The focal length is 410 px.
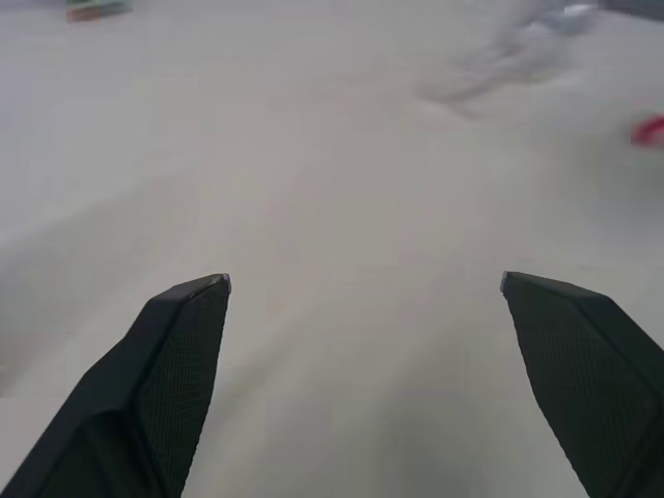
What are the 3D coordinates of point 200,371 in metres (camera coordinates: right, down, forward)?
(-0.026, 0.024, 0.080)

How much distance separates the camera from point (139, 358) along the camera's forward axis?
6.3 centimetres

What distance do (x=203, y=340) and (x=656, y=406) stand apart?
0.251 feet

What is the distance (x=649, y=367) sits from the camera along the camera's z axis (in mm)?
60

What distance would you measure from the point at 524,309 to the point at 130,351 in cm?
8.1

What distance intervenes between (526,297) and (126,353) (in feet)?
0.267

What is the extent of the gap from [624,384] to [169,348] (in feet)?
0.235

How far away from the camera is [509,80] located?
1.174 feet

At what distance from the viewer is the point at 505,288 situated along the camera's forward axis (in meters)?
0.103

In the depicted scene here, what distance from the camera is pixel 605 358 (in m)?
0.065

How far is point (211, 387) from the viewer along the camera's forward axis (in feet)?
0.282

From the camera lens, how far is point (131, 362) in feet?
0.205

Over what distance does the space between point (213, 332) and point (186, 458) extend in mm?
26

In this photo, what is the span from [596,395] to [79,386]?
0.082 metres

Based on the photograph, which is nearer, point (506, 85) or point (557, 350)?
point (557, 350)

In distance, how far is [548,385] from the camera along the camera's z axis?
8.0 cm

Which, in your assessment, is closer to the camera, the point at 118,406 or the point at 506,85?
the point at 118,406

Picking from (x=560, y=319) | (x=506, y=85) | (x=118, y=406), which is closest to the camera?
(x=118, y=406)

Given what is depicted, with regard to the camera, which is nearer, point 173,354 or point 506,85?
point 173,354

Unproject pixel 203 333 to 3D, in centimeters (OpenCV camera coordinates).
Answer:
(-2.6, 1.7, 8.4)

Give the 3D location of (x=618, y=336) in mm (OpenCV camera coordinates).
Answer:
(47, 14, 66)

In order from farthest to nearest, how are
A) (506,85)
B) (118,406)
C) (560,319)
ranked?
(506,85), (560,319), (118,406)

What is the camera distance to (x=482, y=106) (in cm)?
32.8
